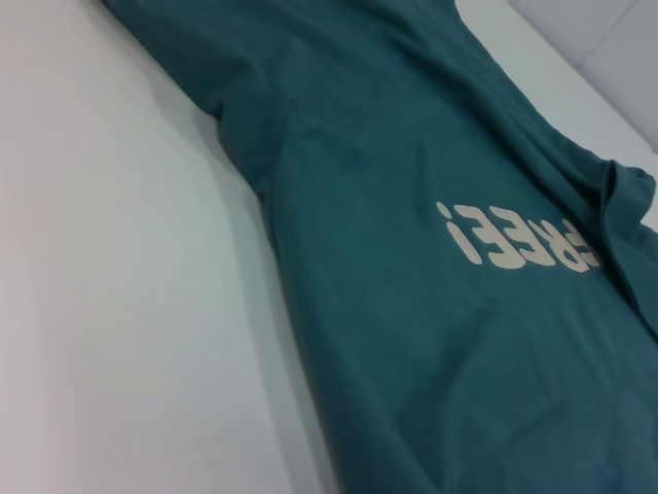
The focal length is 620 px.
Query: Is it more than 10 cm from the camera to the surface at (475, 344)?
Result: Yes.
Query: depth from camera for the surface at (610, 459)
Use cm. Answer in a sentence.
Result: The z-distance from the camera to the surface at (610, 459) is 29.4 cm.
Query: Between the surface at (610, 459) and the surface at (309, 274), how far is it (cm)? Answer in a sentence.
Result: The 3D distance between the surface at (309, 274) and the surface at (610, 459) comes to 16.7 cm.
